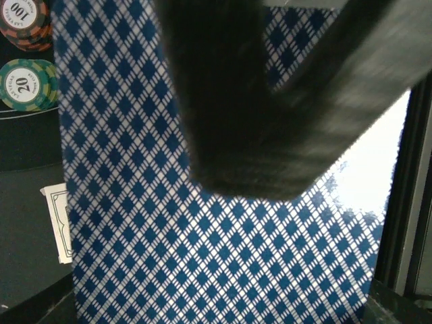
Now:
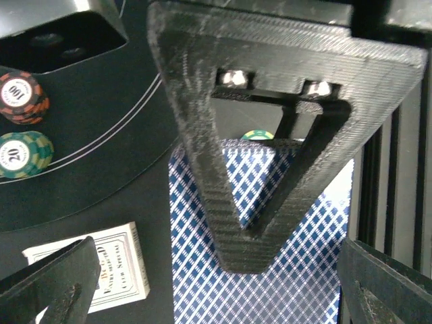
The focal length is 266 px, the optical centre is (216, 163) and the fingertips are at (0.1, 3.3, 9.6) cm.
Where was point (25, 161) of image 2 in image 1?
[36, 92]
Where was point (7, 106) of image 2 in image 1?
[10, 27]
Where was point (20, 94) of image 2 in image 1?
[24, 14]
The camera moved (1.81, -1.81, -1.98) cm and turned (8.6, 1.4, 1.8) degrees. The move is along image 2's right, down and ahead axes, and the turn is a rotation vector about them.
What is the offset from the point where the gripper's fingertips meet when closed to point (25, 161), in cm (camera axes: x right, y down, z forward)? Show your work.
Match in image 1: (36, 92)
Lens distortion: small
Without the rotation = (36, 92) rotated by (-8.6, -1.4, -1.8) degrees = (30, 138)
Parallax in y = 138 - 161 = -23 px
Pixels from centre = 138 - 163 = -25 px
Depth = (focal length * move down - pixels from centre * move ahead) / parallax = (266 * (-1.81) - (-25) * (-1.98)) / (-23) = (-481.46 - 49.5) / (-23) = -530.96 / (-23) = 23.1 cm
Right of the camera ≈ -16.8 cm
Down from the camera ≈ -0.2 cm
Offset = (right, down, depth) - fingertips = (-16.8, -0.2, 23.1) - (0.1, 3.3, 9.6) = (-16.9, -3.5, 13.5) cm
Is that point where the fingertips would close? no
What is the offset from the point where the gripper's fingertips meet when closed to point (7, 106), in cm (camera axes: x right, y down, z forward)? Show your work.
Match in image 1: (10, 27)
Lens distortion: small
Without the rotation = (10, 27) rotated by (-8.6, -1.4, -1.8) degrees = (9, 78)
Parallax in y = 78 - 106 = -28 px
Pixels from centre = 78 - 163 = -85 px
Depth = (focal length * move down - pixels from centre * move ahead) / parallax = (266 * (-1.81) - (-85) * (-1.98)) / (-28) = (-481.46 - 168.3) / (-28) = -649.76 / (-28) = 23.2 cm
Right of the camera ≈ -18.6 cm
Down from the camera ≈ -5.1 cm
Offset = (right, down, depth) - fingertips = (-18.6, -5.1, 23.2) - (0.1, 3.3, 9.6) = (-18.7, -8.4, 13.6) cm
Is that point where the fingertips would close? no
